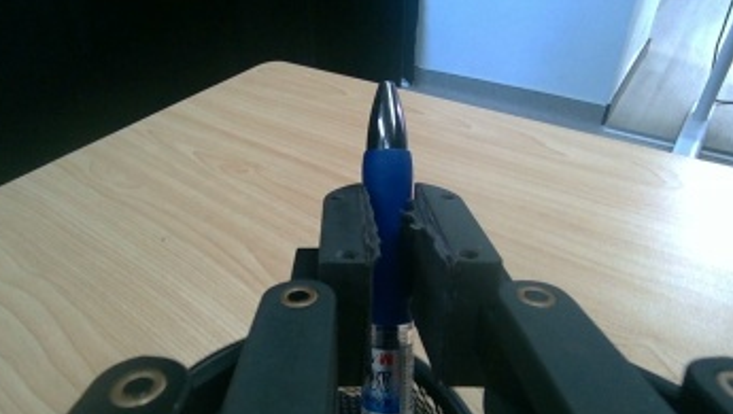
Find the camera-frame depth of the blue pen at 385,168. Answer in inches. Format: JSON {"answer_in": 4.1}
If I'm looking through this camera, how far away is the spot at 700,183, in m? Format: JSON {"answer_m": 0.344}
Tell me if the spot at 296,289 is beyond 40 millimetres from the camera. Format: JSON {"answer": true}
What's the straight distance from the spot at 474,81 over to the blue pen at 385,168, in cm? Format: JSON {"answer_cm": 187.4}
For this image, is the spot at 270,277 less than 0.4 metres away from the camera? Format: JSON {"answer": true}
